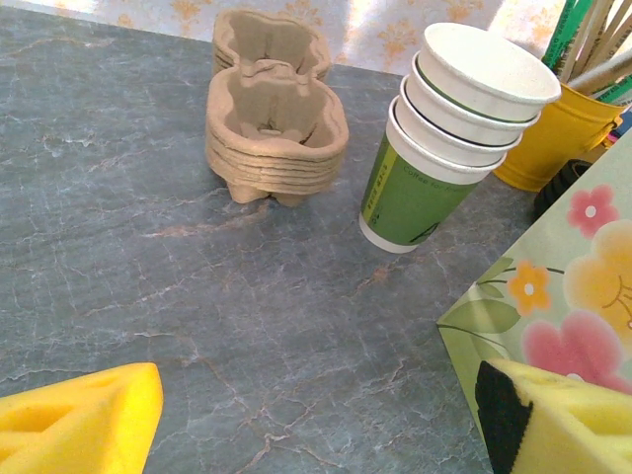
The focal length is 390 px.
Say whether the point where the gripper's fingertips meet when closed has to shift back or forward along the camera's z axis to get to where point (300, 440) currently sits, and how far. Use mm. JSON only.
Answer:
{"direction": "forward", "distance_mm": 133}

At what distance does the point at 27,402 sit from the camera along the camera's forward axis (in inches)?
2.85

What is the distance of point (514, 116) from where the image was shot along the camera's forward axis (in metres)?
0.220

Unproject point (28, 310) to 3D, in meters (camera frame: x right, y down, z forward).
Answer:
(-0.174, 0.045, 0.236)

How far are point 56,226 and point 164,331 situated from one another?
115 mm

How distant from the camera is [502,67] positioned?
230 mm

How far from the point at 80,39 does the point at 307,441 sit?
1.539 ft

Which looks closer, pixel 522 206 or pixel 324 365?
pixel 324 365

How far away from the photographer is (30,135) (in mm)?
323

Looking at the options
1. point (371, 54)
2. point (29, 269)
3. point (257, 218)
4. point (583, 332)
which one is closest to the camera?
point (583, 332)

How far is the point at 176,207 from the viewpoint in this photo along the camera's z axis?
312 millimetres

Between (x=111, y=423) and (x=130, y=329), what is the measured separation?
18.6cm

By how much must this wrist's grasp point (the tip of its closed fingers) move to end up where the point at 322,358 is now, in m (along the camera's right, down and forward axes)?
(0.006, 0.047, 0.168)

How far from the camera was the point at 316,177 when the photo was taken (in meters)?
0.288

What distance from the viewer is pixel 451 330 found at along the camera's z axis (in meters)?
0.282

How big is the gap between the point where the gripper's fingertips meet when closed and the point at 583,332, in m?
0.151

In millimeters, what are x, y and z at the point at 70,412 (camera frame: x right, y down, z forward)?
(-43, 31, 68)

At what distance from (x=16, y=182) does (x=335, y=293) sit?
0.256 meters

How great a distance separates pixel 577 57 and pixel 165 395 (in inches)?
19.38

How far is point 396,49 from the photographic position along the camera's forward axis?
55.8 cm

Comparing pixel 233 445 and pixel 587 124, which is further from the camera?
pixel 587 124

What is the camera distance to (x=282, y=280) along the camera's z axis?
11.51 inches

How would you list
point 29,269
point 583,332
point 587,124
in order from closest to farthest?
point 583,332
point 29,269
point 587,124

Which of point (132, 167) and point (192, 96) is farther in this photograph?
point (192, 96)

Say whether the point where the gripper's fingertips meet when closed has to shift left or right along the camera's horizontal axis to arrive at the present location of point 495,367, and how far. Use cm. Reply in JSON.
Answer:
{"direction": "right", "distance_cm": 3.9}

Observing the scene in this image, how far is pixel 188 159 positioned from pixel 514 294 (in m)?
0.281

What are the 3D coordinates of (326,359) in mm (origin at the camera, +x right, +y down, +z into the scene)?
(10, 82, 262)
